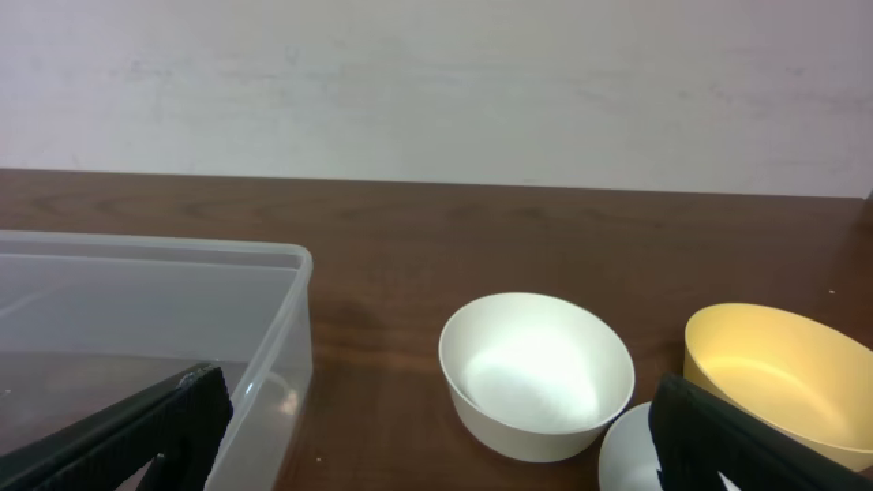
Measured in 3D, the distance from the container at pixel (535, 359) to the yellow bowl at pixel (771, 360) is 17.4 centimetres.
The container at pixel (535, 359) is roughly 11.7 centimetres across.
